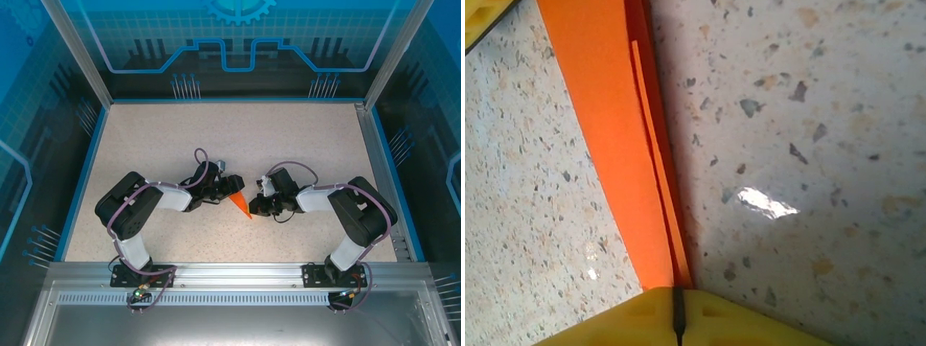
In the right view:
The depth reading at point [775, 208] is 0.074 meters.
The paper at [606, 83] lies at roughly 0.096 meters from the camera.
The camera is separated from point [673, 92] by 0.085 meters.
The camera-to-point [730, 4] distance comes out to 0.072 meters.
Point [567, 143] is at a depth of 0.119 meters.
